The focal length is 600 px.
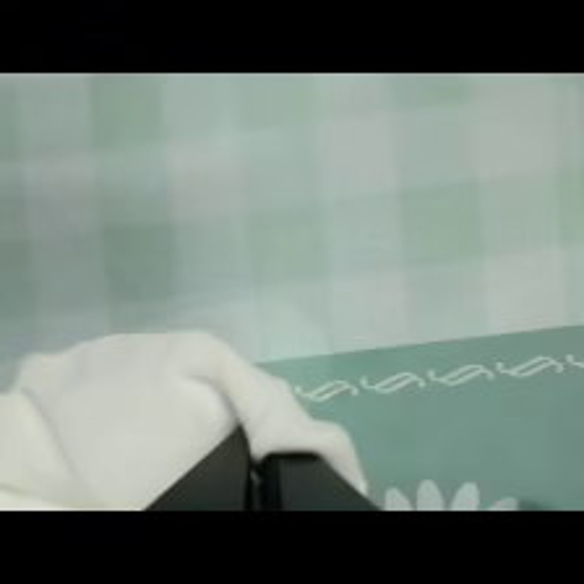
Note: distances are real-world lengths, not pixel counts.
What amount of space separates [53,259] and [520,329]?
0.268 meters

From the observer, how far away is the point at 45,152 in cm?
34.2

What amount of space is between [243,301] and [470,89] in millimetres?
170

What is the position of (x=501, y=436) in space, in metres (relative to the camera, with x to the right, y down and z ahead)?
(0.140, 0.064, 0.339)

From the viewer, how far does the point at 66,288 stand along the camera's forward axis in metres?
0.346

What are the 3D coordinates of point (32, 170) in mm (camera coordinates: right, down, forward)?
(-127, -88, 343)

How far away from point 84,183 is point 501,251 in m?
0.238

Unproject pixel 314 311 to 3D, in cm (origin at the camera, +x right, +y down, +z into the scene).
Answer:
(3.4, -0.7, 34.0)

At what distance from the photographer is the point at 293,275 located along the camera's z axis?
1.113ft

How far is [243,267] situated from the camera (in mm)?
340

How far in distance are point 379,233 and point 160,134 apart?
136mm

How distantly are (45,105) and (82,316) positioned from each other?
0.122m

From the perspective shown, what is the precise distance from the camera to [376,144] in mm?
335

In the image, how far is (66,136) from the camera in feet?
1.120

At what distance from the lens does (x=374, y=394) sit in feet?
1.118

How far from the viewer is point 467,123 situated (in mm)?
329

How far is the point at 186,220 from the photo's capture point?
13.41 inches

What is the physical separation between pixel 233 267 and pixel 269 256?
0.022 m
